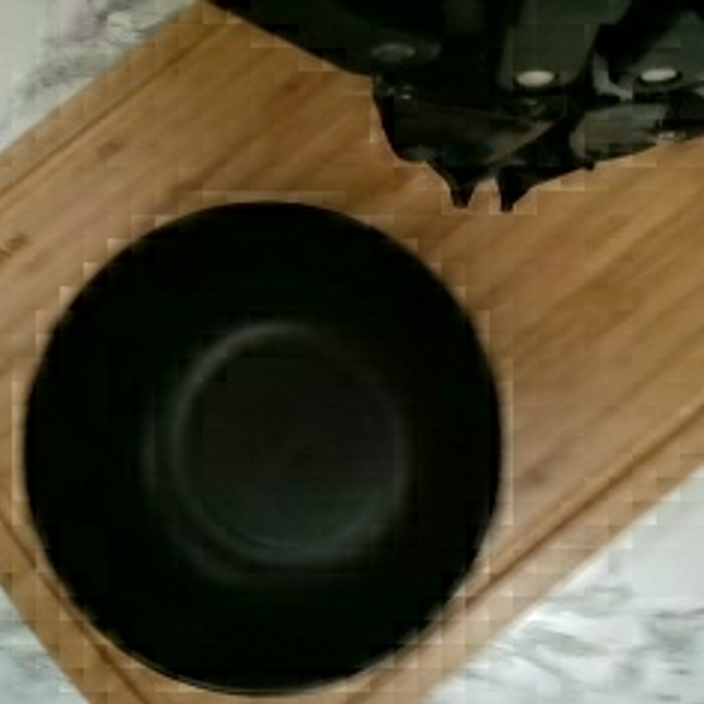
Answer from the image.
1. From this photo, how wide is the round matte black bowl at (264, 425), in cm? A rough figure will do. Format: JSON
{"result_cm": 17}
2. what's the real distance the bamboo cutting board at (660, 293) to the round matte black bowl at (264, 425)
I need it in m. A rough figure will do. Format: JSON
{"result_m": 0.17}
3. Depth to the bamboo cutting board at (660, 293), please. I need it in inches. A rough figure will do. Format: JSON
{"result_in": 15}
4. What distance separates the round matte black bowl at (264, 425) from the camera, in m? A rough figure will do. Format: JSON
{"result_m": 0.38}
